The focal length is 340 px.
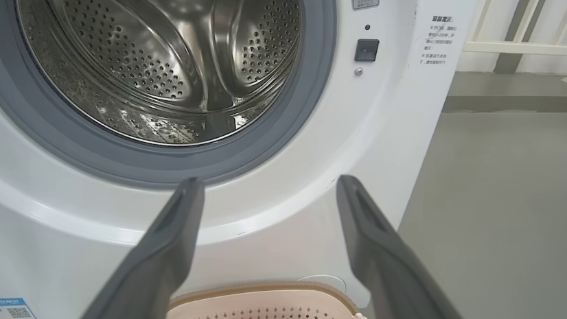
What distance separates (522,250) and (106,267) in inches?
34.08

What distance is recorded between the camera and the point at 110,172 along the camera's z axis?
14.91 inches

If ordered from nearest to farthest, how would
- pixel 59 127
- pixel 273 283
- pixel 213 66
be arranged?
pixel 59 127 → pixel 273 283 → pixel 213 66

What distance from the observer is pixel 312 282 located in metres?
0.495

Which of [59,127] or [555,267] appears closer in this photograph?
[59,127]

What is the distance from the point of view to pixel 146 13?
2.029 feet

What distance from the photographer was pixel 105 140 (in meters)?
0.395

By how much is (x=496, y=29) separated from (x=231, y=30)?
128.9cm

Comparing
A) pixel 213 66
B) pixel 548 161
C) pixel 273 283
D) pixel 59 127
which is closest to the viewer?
pixel 59 127

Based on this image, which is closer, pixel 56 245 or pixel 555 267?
pixel 56 245

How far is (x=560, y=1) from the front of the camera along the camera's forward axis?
4.606 feet

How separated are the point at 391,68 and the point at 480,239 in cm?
63.6

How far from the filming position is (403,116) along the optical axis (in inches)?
14.84

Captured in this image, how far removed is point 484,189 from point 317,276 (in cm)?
69.3

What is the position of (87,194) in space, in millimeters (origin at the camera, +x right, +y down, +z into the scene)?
(-233, 43, 387)

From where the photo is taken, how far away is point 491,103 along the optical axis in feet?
4.545

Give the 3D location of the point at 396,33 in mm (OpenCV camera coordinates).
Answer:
(113, -126, 336)

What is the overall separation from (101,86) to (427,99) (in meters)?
0.604

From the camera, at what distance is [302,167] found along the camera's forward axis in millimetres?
415

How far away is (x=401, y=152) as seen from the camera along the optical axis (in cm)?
40.7

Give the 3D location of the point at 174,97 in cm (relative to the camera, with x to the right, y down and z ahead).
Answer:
(-23.8, -13.5, 72.4)

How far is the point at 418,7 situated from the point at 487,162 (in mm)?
952

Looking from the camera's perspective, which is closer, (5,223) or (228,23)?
(5,223)
